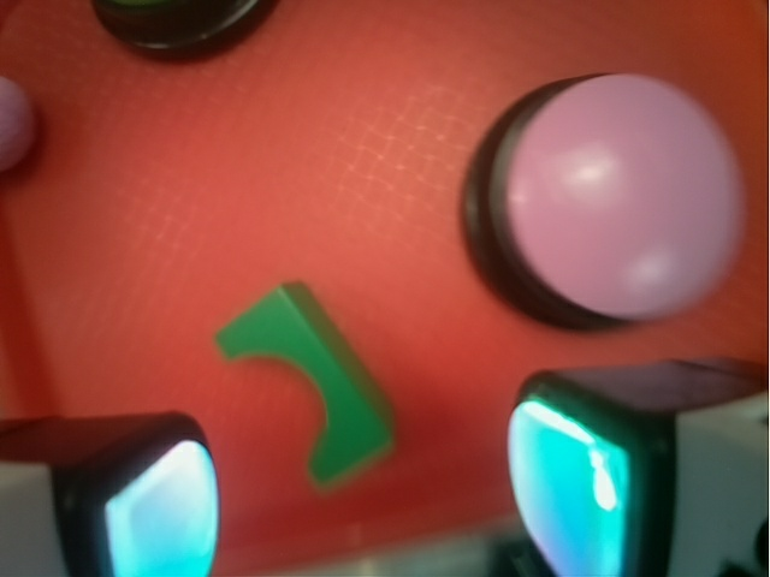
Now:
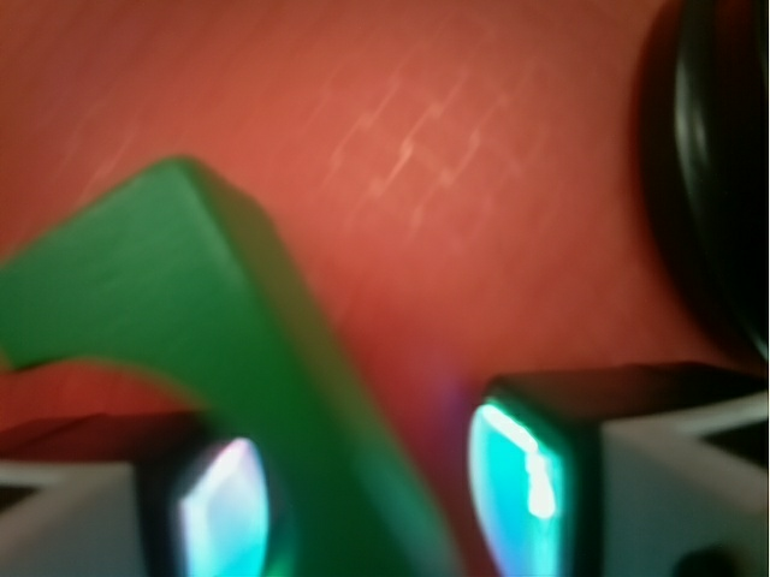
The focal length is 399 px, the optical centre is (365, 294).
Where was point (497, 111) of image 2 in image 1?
[396, 222]
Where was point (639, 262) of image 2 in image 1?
[475, 283]
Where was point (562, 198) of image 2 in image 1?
[433, 258]
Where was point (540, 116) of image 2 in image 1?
[417, 220]
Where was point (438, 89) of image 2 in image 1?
[366, 216]
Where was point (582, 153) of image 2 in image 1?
[440, 235]
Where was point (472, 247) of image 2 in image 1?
[393, 287]
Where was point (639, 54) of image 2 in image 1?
[465, 178]
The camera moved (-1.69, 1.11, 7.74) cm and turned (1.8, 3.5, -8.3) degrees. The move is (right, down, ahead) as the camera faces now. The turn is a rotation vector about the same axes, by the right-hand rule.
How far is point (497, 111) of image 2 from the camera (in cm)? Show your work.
In image 1: (396, 222)
Lens distortion: small
With the camera's turn undone = (396, 222) rotated by (-1.8, -3.5, 8.3) degrees = (381, 238)
Shift in y = 238 - 111 = 127 px
Pixels from centre = 238 - 294 = -56 px
Depth = (focal length × move down - pixels from centre × move ahead) / shift = (399 × 1.11 - (-56) × 7.74) / 127 = (442.89 - (-433.44)) / 127 = 876.33 / 127 = 6.9 cm
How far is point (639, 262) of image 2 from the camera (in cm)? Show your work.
In image 1: (475, 283)
Lens distortion: too large to triangulate
Depth by eye ≈ 6.6 cm
